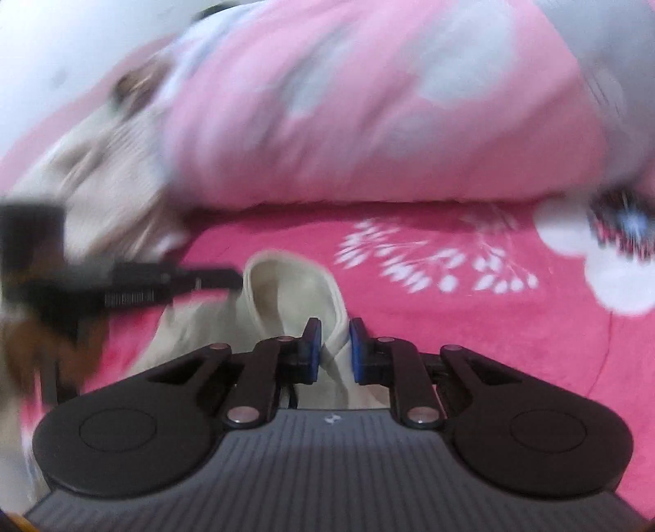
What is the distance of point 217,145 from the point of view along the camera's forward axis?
0.977ft

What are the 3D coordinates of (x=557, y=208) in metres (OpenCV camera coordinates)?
(0.206, -0.052, 0.228)

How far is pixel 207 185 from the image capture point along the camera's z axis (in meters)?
0.352

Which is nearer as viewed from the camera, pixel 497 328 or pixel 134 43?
pixel 497 328

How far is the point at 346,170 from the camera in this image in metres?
0.255

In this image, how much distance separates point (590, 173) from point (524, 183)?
0.057 metres

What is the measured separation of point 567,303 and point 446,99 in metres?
0.165

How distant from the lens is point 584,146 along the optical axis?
145 millimetres

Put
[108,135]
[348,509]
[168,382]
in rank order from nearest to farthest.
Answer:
[348,509]
[168,382]
[108,135]

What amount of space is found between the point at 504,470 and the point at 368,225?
284mm

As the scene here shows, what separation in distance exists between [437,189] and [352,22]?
0.156 meters

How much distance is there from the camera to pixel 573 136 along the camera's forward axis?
0.144 m

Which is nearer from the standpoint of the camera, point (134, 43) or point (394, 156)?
point (394, 156)

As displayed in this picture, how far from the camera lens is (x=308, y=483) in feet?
0.136

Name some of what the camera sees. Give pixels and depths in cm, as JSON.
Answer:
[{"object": "cream knitted cloth", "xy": [102, 164], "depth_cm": 41.1}]

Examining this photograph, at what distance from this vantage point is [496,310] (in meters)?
0.195

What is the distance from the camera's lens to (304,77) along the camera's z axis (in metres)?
0.221

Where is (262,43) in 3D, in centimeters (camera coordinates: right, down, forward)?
(-7.3, -22.4, 24.6)
